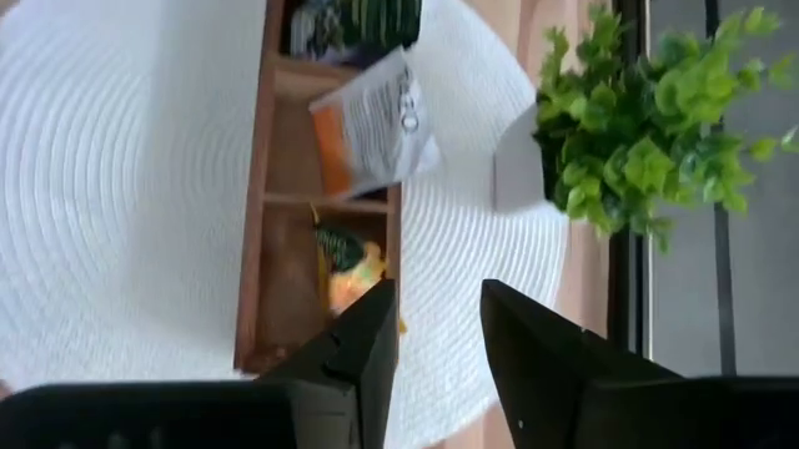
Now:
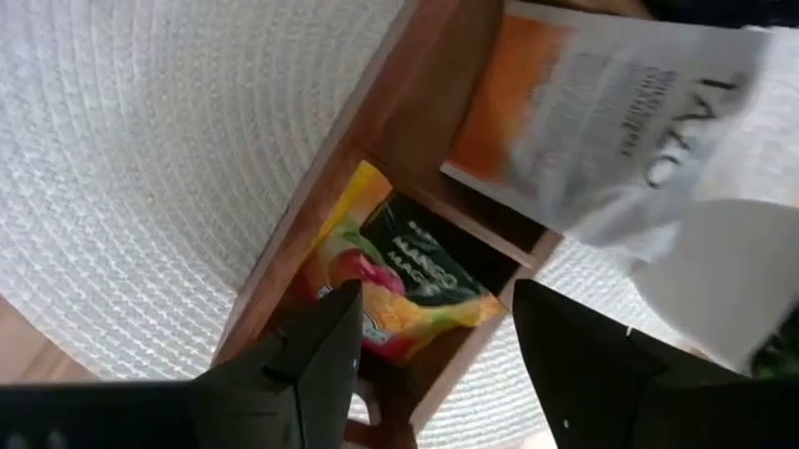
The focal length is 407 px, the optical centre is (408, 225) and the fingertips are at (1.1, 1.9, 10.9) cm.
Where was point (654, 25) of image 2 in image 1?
[367, 72]
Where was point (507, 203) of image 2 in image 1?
[364, 190]
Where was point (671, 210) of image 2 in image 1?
[425, 132]
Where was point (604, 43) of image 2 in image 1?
[355, 92]
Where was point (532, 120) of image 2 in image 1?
[350, 144]
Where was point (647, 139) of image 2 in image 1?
[395, 113]
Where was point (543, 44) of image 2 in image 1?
[334, 112]
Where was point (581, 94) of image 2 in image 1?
[361, 117]
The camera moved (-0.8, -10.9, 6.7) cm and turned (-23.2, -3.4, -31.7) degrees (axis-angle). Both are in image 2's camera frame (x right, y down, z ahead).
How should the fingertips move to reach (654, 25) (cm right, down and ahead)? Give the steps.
Same point in image 1: (367, 72)
Lens distortion: small
Without the rotation = (367, 72) rotated by (23.2, 3.4, 31.7) degrees = (548, -147)
Disparity in y = -147 − 25 = -172 px
Pixels from centre = -147 − 225 = -372 px
Depth = (focal length × move down − pixels from centre × move ahead) / disparity = (407 × (-10.9) − (-372) × 6.7) / (-172) = (-4436.3 − (-2492.4)) / (-172) = -1943.9 / (-172) = 11.3 cm
Right of the camera = (x − centre x) × depth / focal length = (654 − 408) × 11.3 / 407 = 6.8 cm
Down from the camera = (y − centre y) × depth / focal length = (25 − 225) × 11.3 / 407 = -5.6 cm
Offset = (right, down, depth) − fingertips = (6.8, -5.6, 11.3) − (1.1, 1.9, 10.9) = (5.7, -7.5, 0.4) cm
Between the fingers? no
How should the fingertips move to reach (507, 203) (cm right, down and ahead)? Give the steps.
Same point in image 1: (364, 190)
Lens distortion: small
Without the rotation = (364, 190) rotated by (23.2, 3.4, 31.7) degrees = (460, 3)
Disparity in y = 3 − 203 = -200 px
Pixels from centre = 3 − 225 = -222 px
Depth = (focal length × move down − pixels from centre × move ahead) / disparity = (407 × (-10.9) − (-222) × 6.7) / (-200) = (-4436.3 − (-1487.4)) / (-200) = -2948.9 / (-200) = 14.7 cm
Right of the camera = (x − centre x) × depth / focal length = (507 − 408) × 14.7 / 407 = 3.6 cm
Down from the camera = (y − centre y) × depth / focal length = (203 − 225) × 14.7 / 407 = -0.8 cm
Offset = (right, down, depth) − fingertips = (3.6, -0.8, 14.7) − (1.1, 1.9, 10.9) = (2.5, -2.7, 3.8) cm
Between the fingers? no
